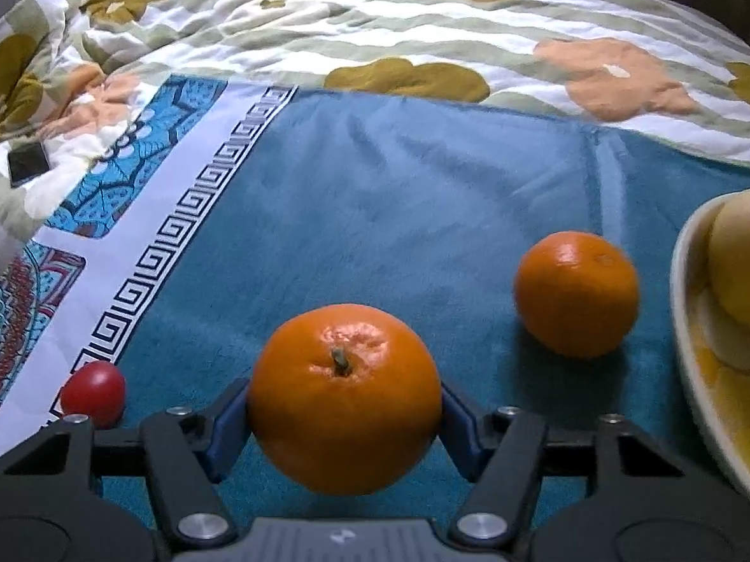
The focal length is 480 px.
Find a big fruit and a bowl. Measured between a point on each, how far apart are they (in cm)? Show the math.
Big fruit: at (342, 403), depth ≈ 10.8 cm
Bowl: at (739, 374), depth ≈ 17.3 cm
Difference in the image plane ≈ 20.3 cm
Depth difference = 17.3 - 10.8 = 6.5 cm
Straight-line distance = √(difference in the image plane² + depth difference²) = √(20.3² + 6.5²) = 21.3 cm
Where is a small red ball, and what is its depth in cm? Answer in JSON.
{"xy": [95, 391], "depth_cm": 19.7}
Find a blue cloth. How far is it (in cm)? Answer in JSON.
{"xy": [410, 207], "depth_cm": 27.3}
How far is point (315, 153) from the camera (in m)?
0.315
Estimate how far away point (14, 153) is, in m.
0.760
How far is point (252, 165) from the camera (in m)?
0.317
